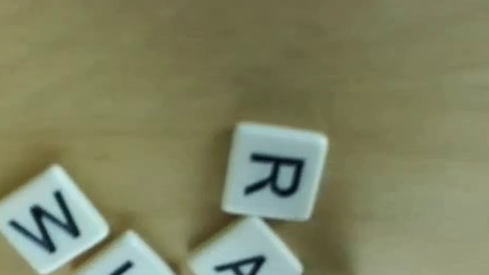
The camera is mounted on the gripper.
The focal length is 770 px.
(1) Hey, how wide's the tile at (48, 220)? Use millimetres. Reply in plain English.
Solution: The real-world width of the tile at (48, 220) is close to 19 mm.
